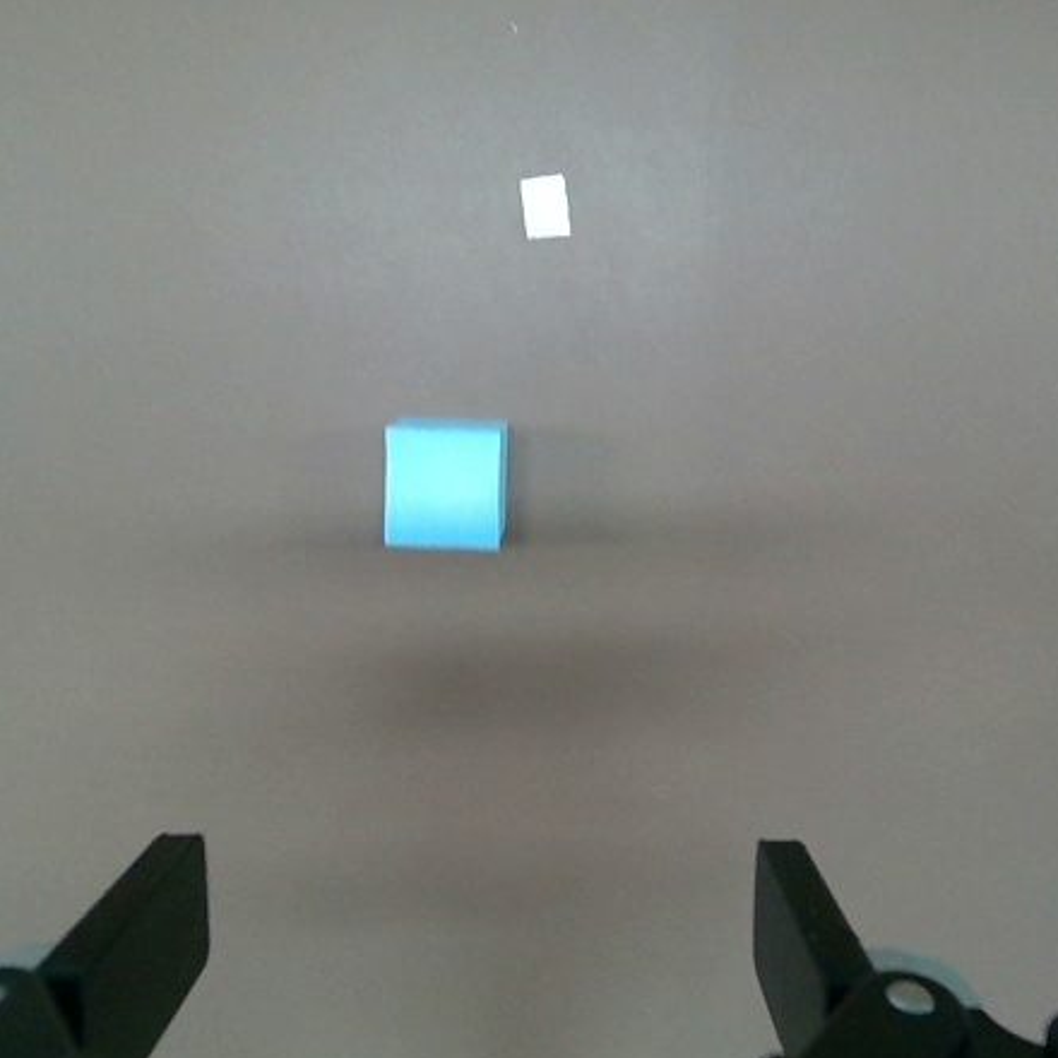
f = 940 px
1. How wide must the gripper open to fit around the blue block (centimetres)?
About 6.1 centimetres
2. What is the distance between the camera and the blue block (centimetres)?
About 47.1 centimetres
